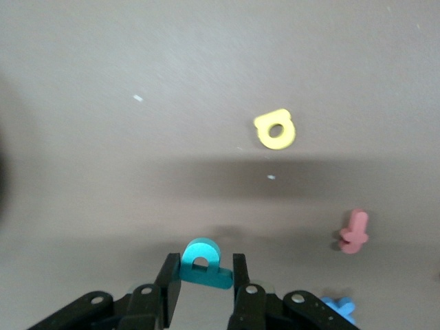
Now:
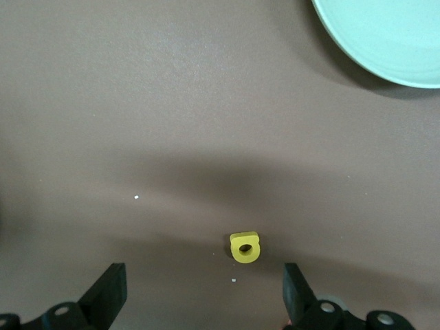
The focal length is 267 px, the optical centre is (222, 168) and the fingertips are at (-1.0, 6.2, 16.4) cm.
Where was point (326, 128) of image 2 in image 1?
out of view
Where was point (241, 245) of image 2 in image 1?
[270, 125]
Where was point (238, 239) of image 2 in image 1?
[264, 118]
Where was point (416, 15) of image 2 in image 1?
out of view
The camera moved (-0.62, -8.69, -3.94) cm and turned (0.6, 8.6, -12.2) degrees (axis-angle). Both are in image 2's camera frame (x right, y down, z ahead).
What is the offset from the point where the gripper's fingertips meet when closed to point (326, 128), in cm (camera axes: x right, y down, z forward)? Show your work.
Same point in image 1: out of view, so can't triangulate
Estimated depth: about 21.5 cm
Right of the camera = (x - centre x) * depth / focal length = (326 - 222) * 21.5 / 267 = 8.4 cm
Down from the camera = (y - centre y) * depth / focal length = (128 - 168) * 21.5 / 267 = -3.2 cm
Offset = (right, down, depth) - fingertips = (8.4, -3.2, 21.5) - (-1.0, 6.2, 16.4) = (9.4, -9.4, 5.1) cm
Between the fingers? no
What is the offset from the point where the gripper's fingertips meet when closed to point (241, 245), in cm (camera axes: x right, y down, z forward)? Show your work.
Same point in image 1: (270, 125)
Lens distortion: small
With the camera's turn undone = (270, 125) rotated by (-0.6, -8.6, 12.2) degrees = (237, 135)
Disparity in y = 135 - 245 = -110 px
Pixels from centre = 135 - 168 = -33 px
Depth = (focal length * move down - pixels from centre * move ahead) / disparity = (267 * (-8.69) - (-33) * (-3.94)) / (-110) = (-2320.23 - 130.02) / (-110) = -2450.25 / (-110) = 22.3 cm
Right of the camera = (x - centre x) * depth / focal length = (241 - 222) * 22.3 / 267 = 1.6 cm
Down from the camera = (y - centre y) * depth / focal length = (245 - 168) * 22.3 / 267 = 6.4 cm
Offset = (right, down, depth) - fingertips = (1.6, 6.4, 22.3) - (-1.0, 6.2, 16.4) = (2.6, 0.2, 5.9) cm
Between the fingers? no
